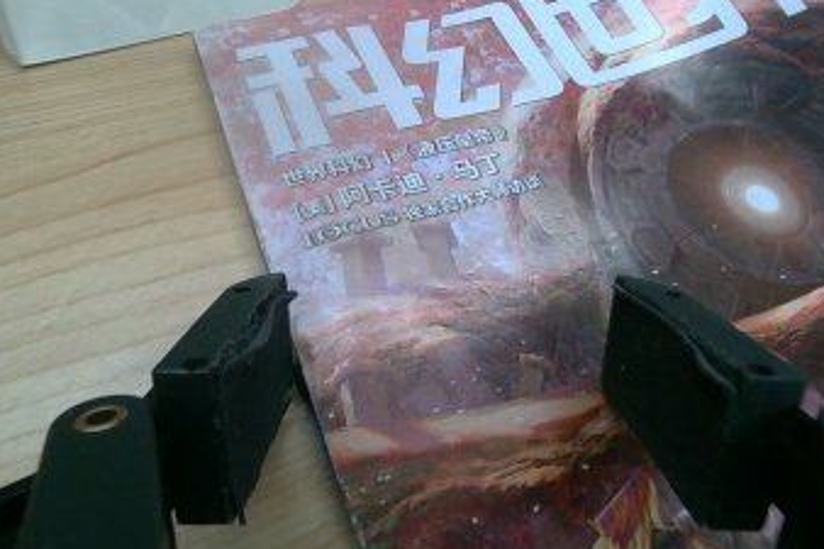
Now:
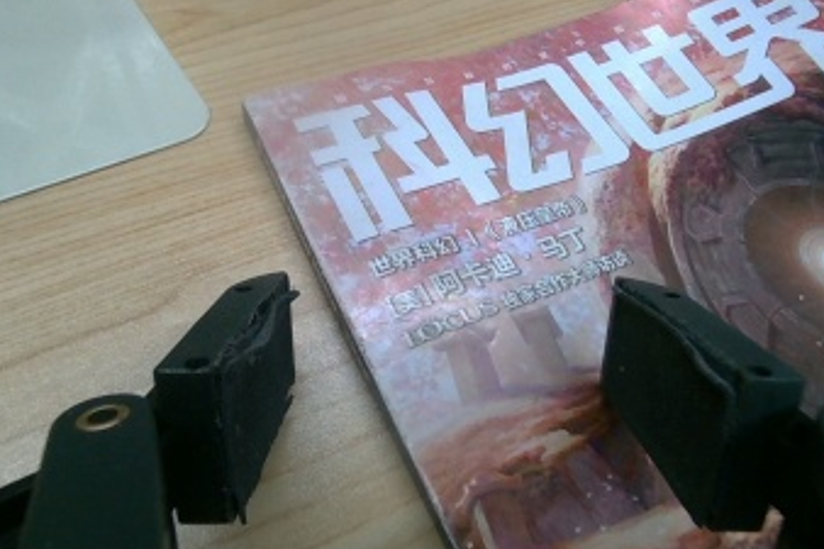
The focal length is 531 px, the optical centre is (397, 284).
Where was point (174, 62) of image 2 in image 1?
out of view
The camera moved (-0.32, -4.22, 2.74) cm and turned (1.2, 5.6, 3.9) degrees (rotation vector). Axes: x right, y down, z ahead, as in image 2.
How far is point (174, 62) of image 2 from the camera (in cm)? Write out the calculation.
Match in image 1: out of view, so can't triangulate
Depth ~ 14.8 cm
